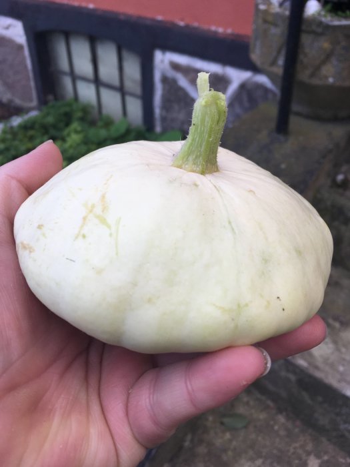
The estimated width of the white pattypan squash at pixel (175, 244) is 12.9cm.
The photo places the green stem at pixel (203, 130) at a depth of 31.2cm.
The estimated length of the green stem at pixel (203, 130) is 4.2cm.
